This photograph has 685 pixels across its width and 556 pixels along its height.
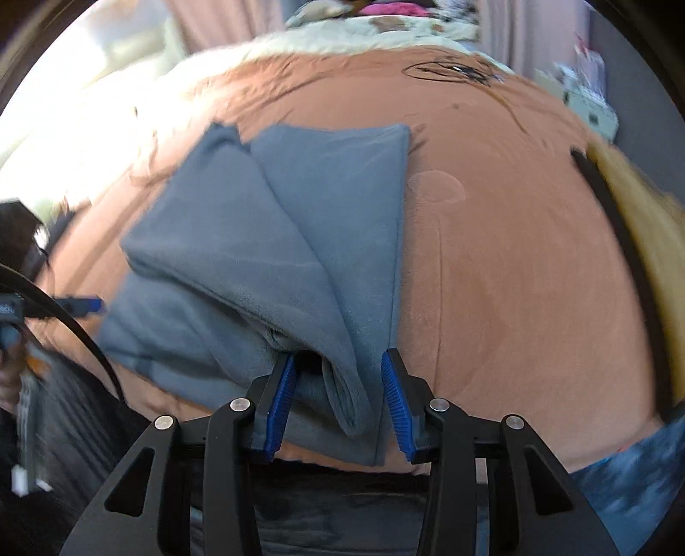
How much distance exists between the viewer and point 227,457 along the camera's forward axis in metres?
0.053

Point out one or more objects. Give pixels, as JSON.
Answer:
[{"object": "grey garment", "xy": [274, 239]}]

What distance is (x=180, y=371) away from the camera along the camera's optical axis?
0.529ft

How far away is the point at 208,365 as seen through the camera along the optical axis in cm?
15.1

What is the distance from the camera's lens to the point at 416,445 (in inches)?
2.46

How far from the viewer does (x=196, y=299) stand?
16.0 centimetres

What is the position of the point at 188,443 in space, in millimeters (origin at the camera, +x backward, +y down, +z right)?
(-59, 44, -44)

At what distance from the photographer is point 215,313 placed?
154 millimetres

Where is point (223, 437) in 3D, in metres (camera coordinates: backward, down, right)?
(-0.060, 0.039, -0.032)

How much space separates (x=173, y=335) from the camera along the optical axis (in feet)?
0.514

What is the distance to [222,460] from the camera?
52 millimetres
